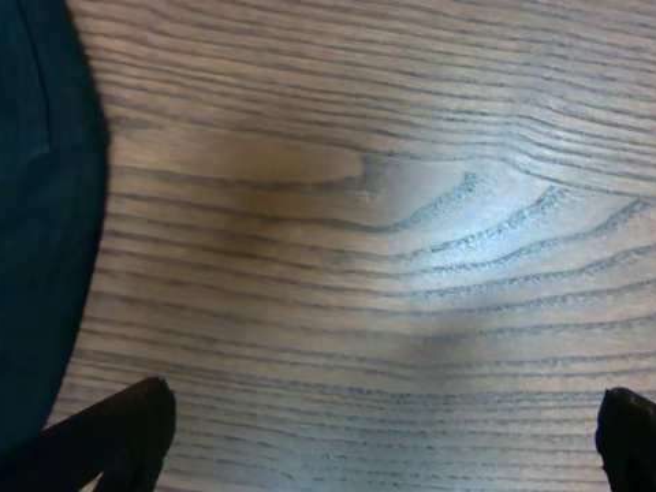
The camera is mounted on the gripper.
The black fabric located at (28,127) is located 0.144 metres from the end effector's fingertips.
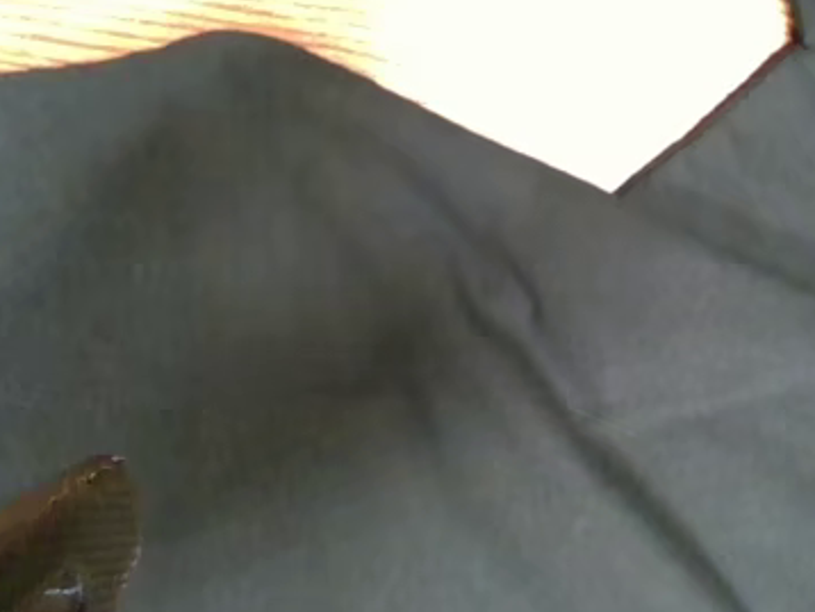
The fabric located at (497,403) is located 0.161 metres from the end effector's fingertips.
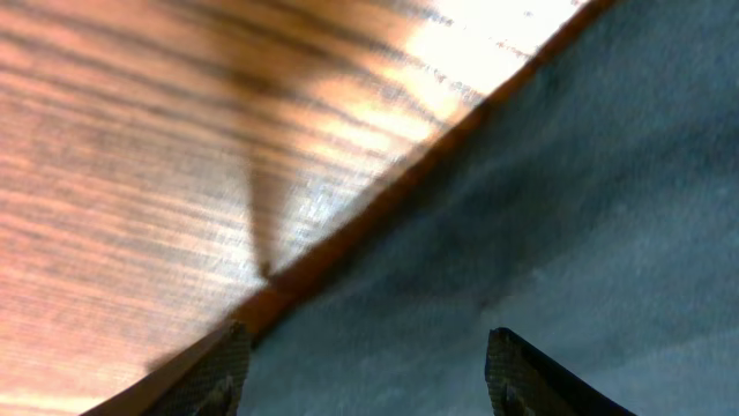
The fabric located at (560,240) is located 0.057 metres from the end effector's fingertips.
